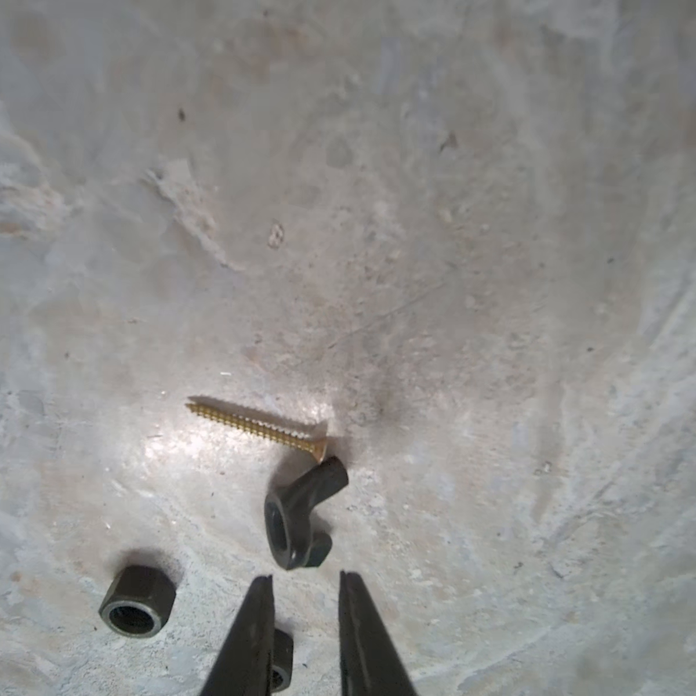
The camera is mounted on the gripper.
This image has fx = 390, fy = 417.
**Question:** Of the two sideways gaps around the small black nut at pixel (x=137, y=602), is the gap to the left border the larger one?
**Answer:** no

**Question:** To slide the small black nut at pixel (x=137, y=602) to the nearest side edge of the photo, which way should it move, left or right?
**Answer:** left

